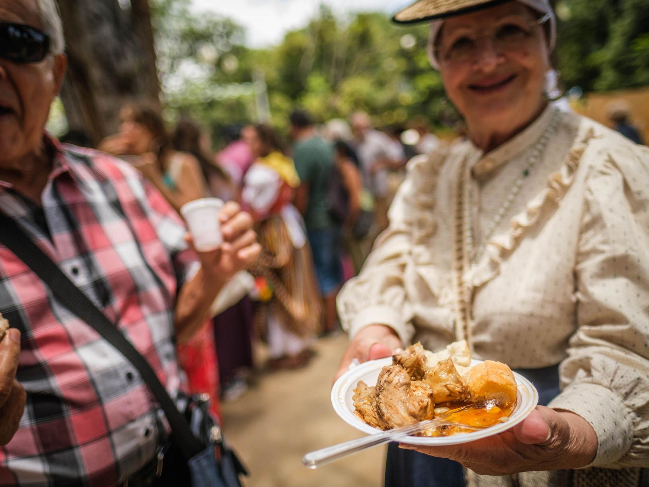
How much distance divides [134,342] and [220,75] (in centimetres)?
3443

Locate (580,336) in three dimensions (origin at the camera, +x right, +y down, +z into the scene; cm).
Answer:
(73, 27, 115)

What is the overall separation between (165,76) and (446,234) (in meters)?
26.2

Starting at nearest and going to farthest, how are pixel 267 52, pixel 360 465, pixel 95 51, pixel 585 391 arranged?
1. pixel 585 391
2. pixel 360 465
3. pixel 95 51
4. pixel 267 52

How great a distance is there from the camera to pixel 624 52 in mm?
15791

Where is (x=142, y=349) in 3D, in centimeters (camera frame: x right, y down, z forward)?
(-68, 40, 155)

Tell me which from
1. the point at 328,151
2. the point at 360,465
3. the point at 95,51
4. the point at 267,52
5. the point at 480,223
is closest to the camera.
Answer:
the point at 480,223

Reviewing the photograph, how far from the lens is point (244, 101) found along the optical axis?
3466cm

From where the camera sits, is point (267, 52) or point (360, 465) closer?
point (360, 465)

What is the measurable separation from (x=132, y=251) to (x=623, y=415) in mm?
1704

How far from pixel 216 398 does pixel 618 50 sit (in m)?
20.0

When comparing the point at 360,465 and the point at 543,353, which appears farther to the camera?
the point at 360,465

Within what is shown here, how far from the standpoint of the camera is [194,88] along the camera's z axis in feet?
97.4

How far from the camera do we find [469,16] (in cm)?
138

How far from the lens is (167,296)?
1727 millimetres

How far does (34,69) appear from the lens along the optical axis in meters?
1.40

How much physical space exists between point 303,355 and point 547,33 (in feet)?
13.4

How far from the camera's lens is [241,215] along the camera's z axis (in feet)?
6.12

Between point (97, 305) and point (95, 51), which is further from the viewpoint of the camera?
point (95, 51)

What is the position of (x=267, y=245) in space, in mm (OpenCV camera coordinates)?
(-620, 19, 4522)

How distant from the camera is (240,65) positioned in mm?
32817

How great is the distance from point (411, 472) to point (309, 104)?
27.4 m

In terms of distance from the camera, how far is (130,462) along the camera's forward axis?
1436 mm
